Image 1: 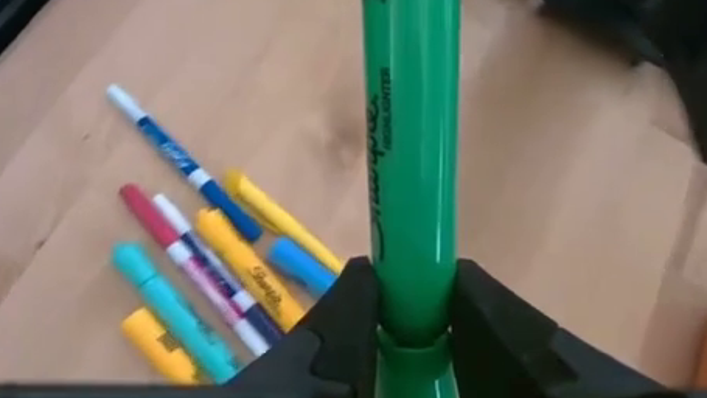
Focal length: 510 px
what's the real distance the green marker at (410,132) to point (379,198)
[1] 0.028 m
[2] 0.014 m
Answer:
2
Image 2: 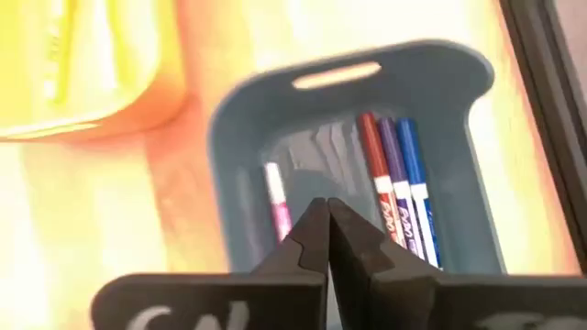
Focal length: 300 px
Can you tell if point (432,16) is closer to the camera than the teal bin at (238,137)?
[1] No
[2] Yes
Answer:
1
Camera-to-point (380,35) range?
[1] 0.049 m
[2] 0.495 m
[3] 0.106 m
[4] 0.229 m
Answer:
4
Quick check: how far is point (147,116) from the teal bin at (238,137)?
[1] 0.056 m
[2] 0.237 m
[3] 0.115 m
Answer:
1
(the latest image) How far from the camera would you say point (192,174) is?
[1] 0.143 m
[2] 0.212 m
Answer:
2
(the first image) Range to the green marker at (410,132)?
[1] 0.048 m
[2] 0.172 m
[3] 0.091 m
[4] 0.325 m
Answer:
3
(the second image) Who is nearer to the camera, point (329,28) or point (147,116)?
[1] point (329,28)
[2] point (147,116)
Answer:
2
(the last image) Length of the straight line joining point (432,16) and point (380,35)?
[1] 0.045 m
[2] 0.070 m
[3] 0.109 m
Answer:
1
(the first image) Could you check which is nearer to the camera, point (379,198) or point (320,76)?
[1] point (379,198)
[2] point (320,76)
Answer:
1
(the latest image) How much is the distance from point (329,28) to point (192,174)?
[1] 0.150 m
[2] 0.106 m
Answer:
1
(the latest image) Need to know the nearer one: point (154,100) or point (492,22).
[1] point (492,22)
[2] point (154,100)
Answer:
2
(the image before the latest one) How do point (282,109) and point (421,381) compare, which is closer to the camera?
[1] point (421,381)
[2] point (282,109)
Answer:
1
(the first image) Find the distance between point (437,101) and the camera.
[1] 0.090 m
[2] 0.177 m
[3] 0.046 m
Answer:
1
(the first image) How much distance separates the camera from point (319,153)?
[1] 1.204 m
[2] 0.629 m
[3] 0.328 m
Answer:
3
